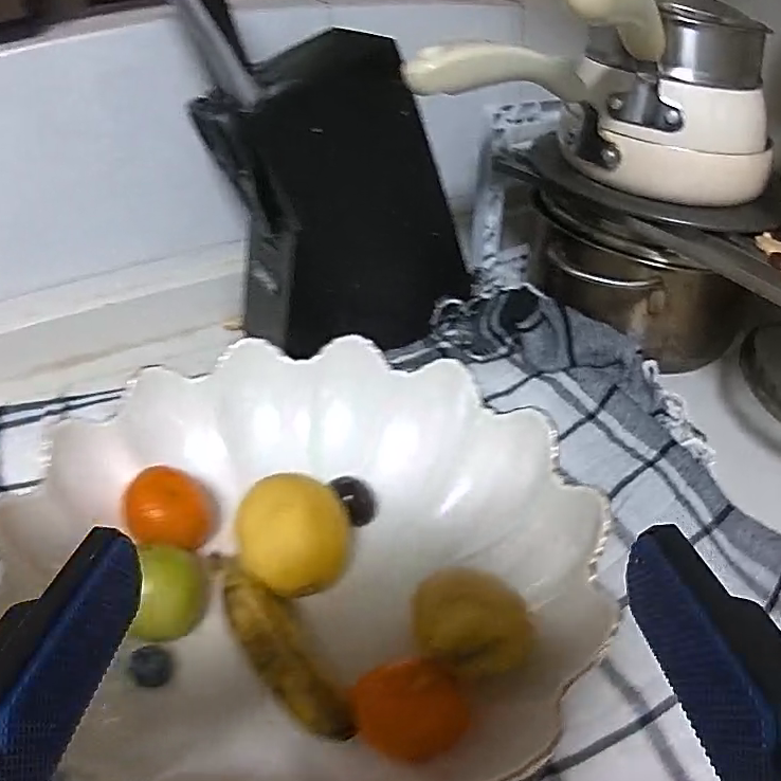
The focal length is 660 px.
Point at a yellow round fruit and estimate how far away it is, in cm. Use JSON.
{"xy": [288, 525], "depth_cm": 28.9}
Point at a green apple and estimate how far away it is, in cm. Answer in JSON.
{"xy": [170, 573], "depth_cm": 27.2}
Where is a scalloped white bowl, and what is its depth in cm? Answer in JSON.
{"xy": [205, 755], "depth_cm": 23.3}
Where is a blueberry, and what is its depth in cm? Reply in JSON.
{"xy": [147, 664], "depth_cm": 25.9}
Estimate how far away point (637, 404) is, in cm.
43.0
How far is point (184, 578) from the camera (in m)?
0.27
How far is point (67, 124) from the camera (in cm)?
40.9
